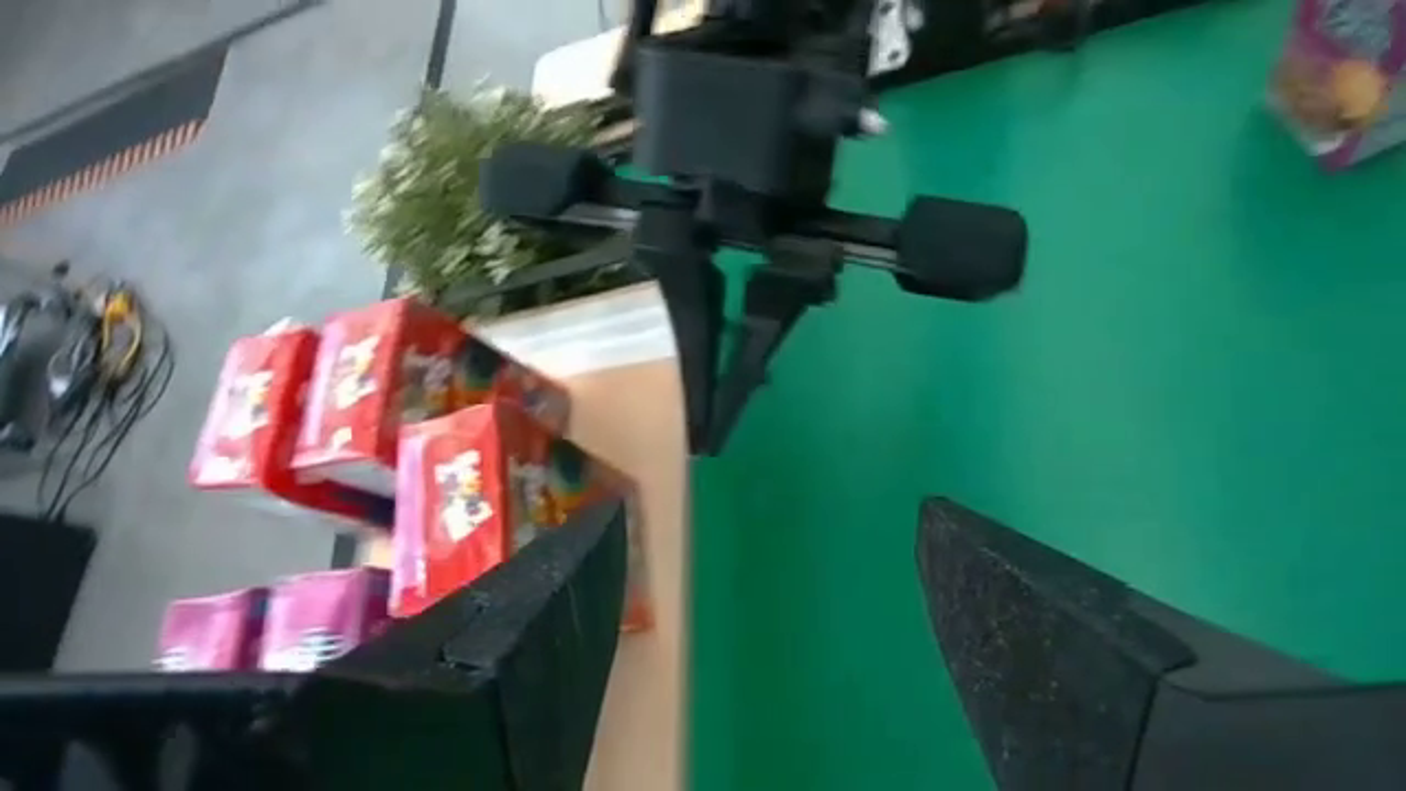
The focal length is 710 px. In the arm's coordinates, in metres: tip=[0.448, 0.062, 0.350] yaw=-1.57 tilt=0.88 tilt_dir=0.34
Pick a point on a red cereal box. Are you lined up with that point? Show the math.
Red cereal box: pixel (247, 440)
Where the gripper would land if lowered vertically: (966, 688)
Error right in the image ≈ -0.245 m
Error up in the image ≈ 0.084 m
Image right, in the arm's axes = (cos(yaw), sin(yaw)) = (cos(-1.57), sin(-1.57)) = (0.001, -1.000)
Image up, in the arm's axes = (-sin(yaw), cos(yaw)) = (1.000, 0.001)
Move = error right × image right + error up × image up = -0.245 × (0.001, -1.000) + 0.084 × (1.000, 0.001) = (0.084, 0.245) m
Goal = tip + move = (0.448, 0.062) + (0.084, 0.245) = (0.532, 0.307) m
Length of the move = √(0.084² + 0.245²) = 0.259 m
Lined up (within 0.02 m)? 0.259 ≥ 0.02, so no
